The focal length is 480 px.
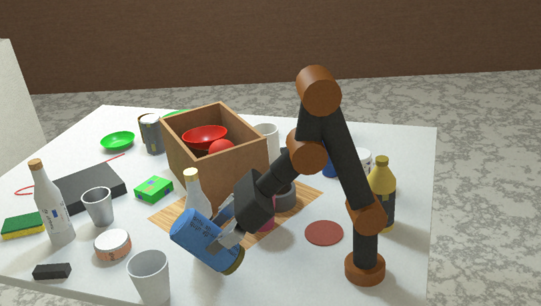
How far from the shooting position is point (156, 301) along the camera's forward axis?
100.6cm

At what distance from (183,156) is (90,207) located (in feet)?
0.867

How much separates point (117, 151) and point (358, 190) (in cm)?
99.2

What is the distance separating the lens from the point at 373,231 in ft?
3.085

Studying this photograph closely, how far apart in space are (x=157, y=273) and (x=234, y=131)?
1.876 ft

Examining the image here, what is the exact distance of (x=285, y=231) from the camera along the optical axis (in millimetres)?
1187

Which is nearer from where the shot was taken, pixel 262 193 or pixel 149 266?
pixel 262 193

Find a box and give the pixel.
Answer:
(87, 182)

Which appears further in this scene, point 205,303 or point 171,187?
point 171,187

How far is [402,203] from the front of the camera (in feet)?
4.087

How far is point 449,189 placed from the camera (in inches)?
107.74

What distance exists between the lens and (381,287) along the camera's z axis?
1.004 metres

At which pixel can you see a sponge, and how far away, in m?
(22, 225), 1.260 m

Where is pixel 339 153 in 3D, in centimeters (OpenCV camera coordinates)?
(12.2, 0.0, 85.6)

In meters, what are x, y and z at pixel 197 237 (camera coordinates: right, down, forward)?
(-0.137, 0.158, 0.901)

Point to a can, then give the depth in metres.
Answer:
(152, 134), 1.533 metres

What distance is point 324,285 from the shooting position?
1.022m

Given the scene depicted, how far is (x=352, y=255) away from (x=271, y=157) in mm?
482

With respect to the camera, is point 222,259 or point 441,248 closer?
point 222,259

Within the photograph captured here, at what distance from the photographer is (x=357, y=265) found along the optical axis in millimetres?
1008
